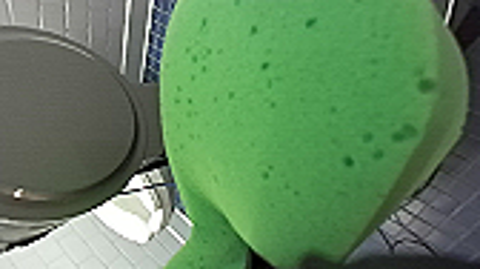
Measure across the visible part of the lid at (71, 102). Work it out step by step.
Physical size ≈ 12.0 cm
Endpoints: (71, 41), (71, 213)
Size in the image = 213 − 41 = 172 px
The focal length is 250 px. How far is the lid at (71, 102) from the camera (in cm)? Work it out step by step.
Distance = focal length × physical size ÷ size in the image = 250 × 12.0 ÷ 172 = 17.4 cm
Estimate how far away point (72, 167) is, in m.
0.161
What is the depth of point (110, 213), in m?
0.918
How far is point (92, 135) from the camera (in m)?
0.173
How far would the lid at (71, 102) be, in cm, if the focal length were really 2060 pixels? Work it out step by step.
Distance = focal length × physical size ÷ size in the image = 2060 × 12.0 ÷ 172 = 143.7 cm
